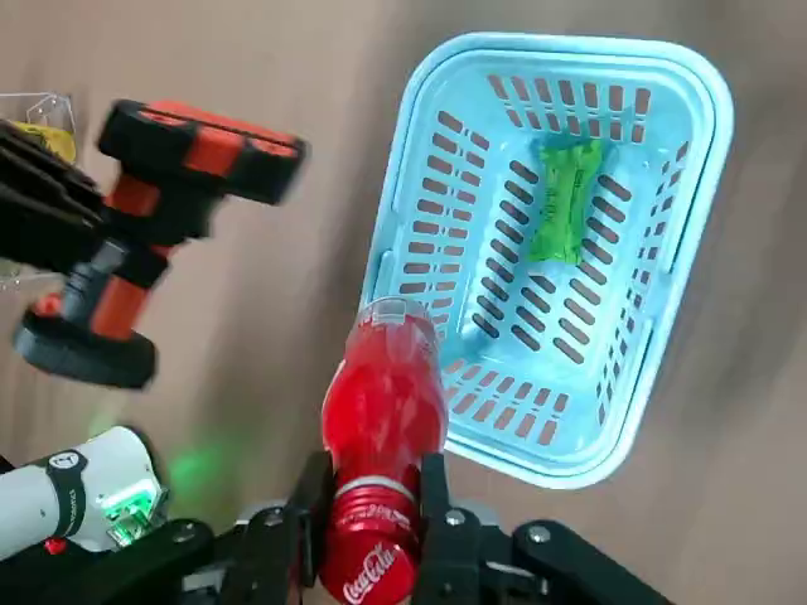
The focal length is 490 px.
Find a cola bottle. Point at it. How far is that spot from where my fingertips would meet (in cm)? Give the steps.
Where the fingertips would meet: pixel (378, 475), depth ~ 15.6 cm
Cola bottle: pixel (380, 421), depth ~ 16.0 cm
Forward = object depth - fingertip depth = 16.0 - 15.6 = 0.4 cm
Right of the fingertips ~ 0.0 cm
Down from the fingertips ~ -1.6 cm
Straight-line distance = sqrt(forward**2 + right**2 + down**2) = sqrt(0.4**2 + 0.0**2 + (-1.6)**2) = 1.6 cm
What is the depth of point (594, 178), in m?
0.500
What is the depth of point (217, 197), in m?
0.292
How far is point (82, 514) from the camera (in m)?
0.752
